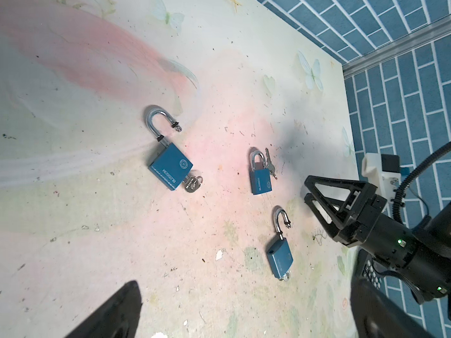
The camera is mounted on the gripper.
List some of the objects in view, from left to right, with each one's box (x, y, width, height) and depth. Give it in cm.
1. blue padlock: [146, 107, 46, 83]; 23.2 cm
2. silver key: [184, 175, 19, 18]; 25.5 cm
3. blue padlock: [250, 150, 22, 44]; 32.8 cm
4. blue padlock: [267, 208, 26, 73]; 33.0 cm

